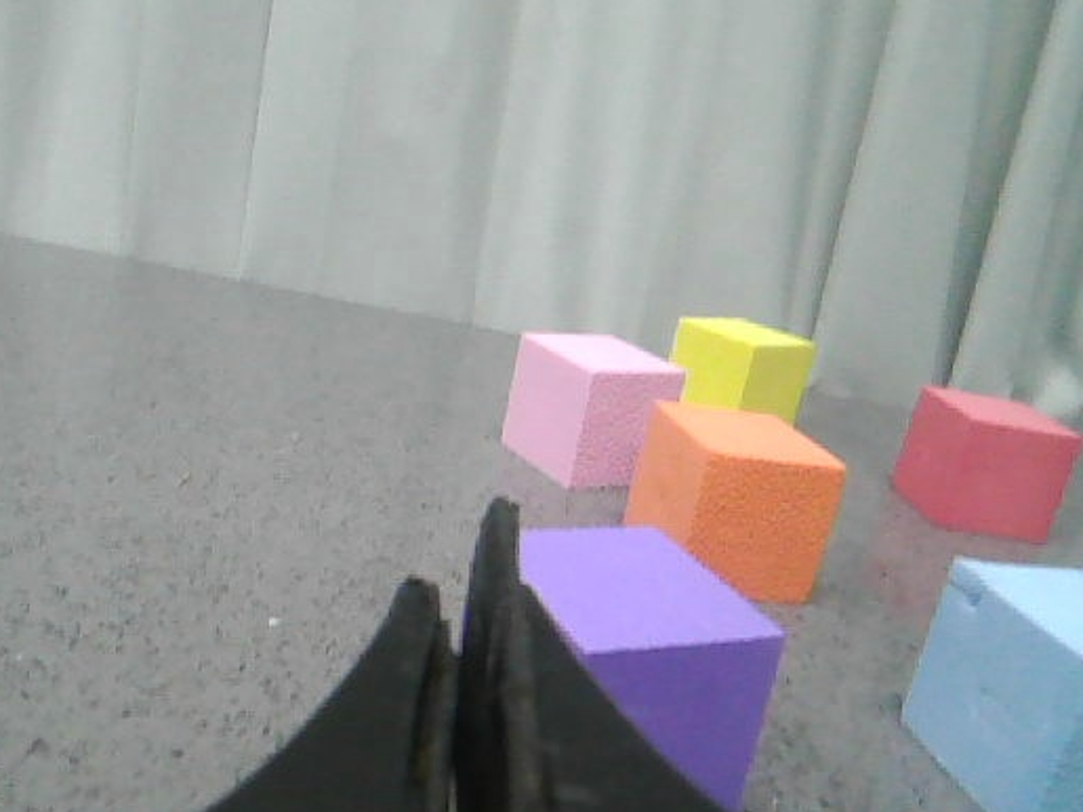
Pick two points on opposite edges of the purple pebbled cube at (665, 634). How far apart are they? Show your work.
True span ≈ 7.3 cm
Edges: (560, 530), (761, 730)
Apparent span = sqrt((761 - 560)^2 + (730 - 530)^2) = 284 px
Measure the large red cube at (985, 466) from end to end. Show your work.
True span ≈ 7.5 cm
Edges: (964, 531), (1007, 401)
Apparent span = sqrt((1007 - 964)^2 + (531 - 401)^2) = 137 px
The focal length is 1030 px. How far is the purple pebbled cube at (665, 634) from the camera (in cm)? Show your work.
Depth = focal length * true span / apparent span = 1030 * 7.3 / 284 = 26.5 cm
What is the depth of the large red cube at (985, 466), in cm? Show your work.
Depth = focal length * true span / apparent span = 1030 * 7.5 / 137 = 56.4 cm
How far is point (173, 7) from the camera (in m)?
0.73
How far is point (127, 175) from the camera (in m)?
0.77
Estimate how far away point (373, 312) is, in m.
0.77
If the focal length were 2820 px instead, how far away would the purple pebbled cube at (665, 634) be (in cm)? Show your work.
Depth = focal length * true span / apparent span = 2820 * 7.3 / 284 = 72.5 cm
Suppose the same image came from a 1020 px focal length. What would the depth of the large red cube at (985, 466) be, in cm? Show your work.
Depth = focal length * true span / apparent span = 1020 * 7.5 / 137 = 55.8 cm
